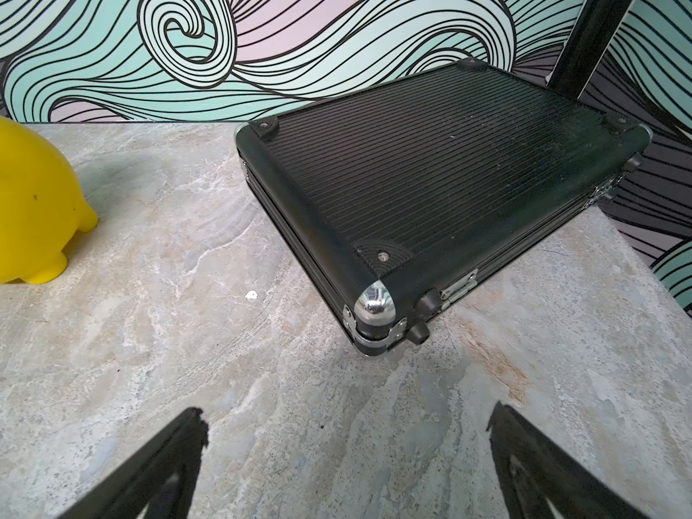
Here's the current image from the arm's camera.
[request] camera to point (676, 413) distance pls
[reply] 18.7 centimetres
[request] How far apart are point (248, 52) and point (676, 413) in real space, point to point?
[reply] 50.0 centimetres
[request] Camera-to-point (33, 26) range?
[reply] 33.0 centimetres
